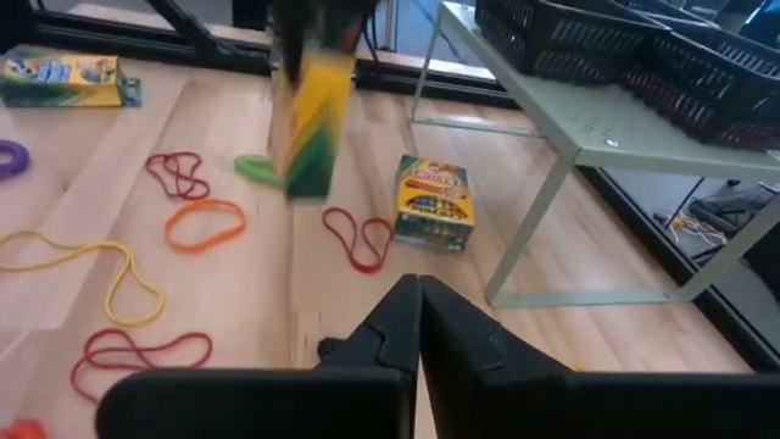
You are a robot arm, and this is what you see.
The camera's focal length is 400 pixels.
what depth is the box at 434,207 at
About 373 mm.
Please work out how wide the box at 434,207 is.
About 74 mm.
